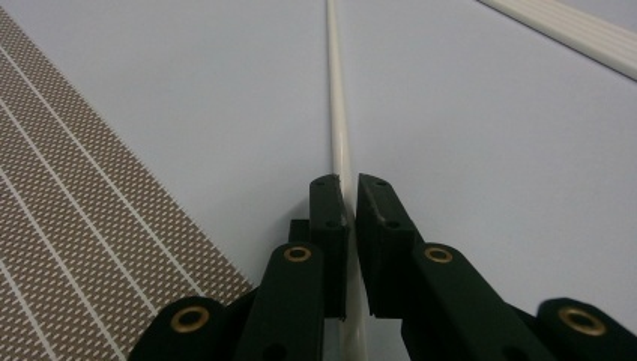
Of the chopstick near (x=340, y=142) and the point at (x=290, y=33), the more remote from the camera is the point at (x=290, y=33).
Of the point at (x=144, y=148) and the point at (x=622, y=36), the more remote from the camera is the point at (x=622, y=36).
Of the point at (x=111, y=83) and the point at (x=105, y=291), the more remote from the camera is the point at (x=111, y=83).
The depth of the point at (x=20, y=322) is 94 mm.
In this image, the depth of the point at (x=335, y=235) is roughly 75 mm.
